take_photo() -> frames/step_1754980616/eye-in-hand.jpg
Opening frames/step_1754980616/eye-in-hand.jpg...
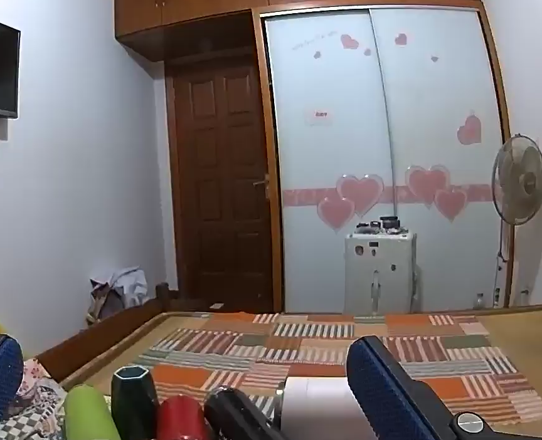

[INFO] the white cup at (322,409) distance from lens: 0.39 metres
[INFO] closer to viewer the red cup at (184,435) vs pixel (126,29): the red cup at (184,435)
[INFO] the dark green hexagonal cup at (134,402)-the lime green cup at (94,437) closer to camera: the lime green cup
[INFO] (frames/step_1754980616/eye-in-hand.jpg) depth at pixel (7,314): 1.34 metres
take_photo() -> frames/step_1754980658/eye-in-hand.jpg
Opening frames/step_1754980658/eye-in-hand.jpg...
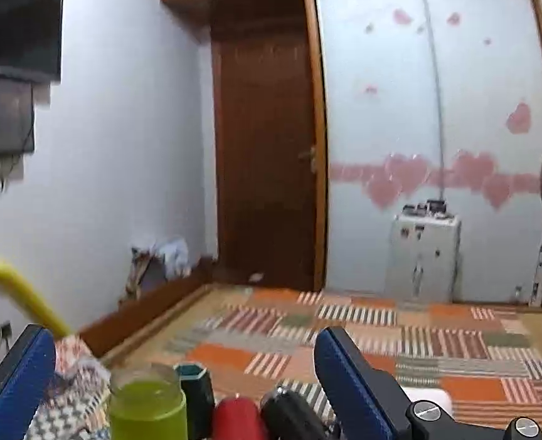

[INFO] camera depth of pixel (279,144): 2.93 metres
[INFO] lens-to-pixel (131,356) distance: 0.97 metres
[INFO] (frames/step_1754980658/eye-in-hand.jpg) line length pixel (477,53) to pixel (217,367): 2.16 metres
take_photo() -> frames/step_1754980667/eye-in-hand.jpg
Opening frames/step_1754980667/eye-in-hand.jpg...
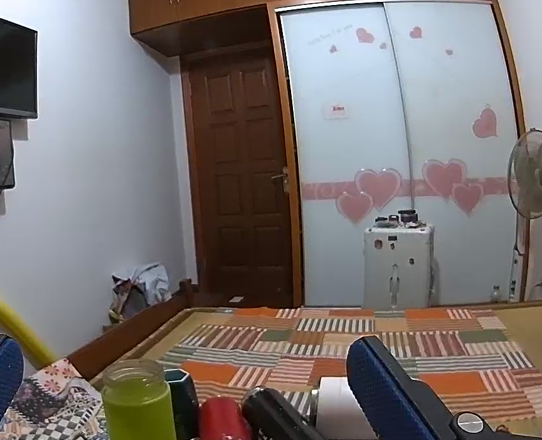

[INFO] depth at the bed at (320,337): 1.26 metres
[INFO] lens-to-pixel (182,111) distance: 3.05 metres
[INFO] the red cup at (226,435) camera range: 0.38 metres
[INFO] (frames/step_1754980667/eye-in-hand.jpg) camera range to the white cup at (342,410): 0.42 metres
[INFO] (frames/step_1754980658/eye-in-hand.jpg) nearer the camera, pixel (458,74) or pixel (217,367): pixel (217,367)
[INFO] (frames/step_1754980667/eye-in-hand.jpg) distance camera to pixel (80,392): 0.73 metres
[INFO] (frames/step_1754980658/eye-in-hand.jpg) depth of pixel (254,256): 3.12 metres
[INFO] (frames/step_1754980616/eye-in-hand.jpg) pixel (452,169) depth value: 2.15 metres
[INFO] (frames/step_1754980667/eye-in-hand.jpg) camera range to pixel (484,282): 2.15 metres
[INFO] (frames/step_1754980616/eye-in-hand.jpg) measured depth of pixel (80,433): 0.33 metres
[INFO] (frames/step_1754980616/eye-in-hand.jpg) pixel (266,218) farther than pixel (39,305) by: 1.41 metres
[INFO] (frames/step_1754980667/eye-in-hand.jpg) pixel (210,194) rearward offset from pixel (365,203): 0.82 metres
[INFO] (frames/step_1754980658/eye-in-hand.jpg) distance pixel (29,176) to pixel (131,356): 0.90 metres
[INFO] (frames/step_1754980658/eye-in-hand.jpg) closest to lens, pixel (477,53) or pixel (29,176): pixel (29,176)
